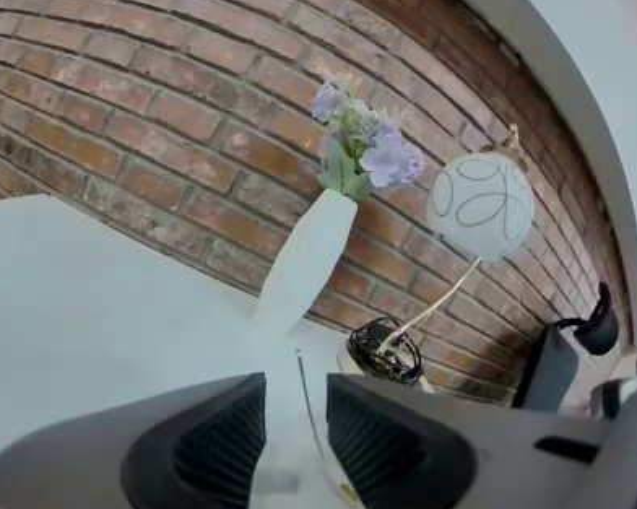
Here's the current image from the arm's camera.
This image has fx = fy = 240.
**Now determine: pixel (411, 332) or the thin handle at pixel (309, 412), which is farther from the camera?
A) pixel (411, 332)
B) the thin handle at pixel (309, 412)**
A

**From where the camera sits, does pixel (306, 124) lie nearer than pixel (498, 340)?
A) No
B) Yes**
B

**Under 23 cm from the camera, pixel (325, 363)?
A) Yes
B) No**
B

**Give me the direct distance from the thin handle at pixel (309, 412) to pixel (411, 332).
A) 57.7 cm
B) 20.6 cm
C) 12.3 cm
D) 34.5 cm**
D

**How far does pixel (257, 108) sit from pixel (325, 363)?
A) 39.8 cm
B) 25.9 cm**
A

